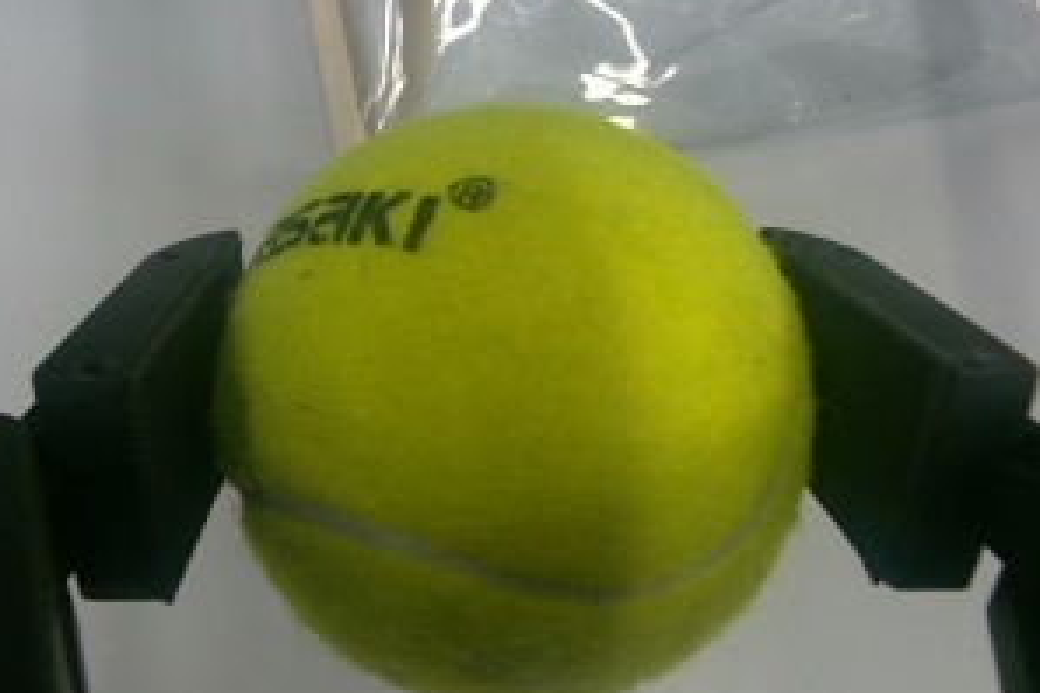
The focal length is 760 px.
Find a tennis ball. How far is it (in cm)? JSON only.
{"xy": [512, 376], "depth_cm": 6.8}
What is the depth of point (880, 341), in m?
0.077
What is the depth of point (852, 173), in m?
0.237
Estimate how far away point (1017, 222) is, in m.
0.234
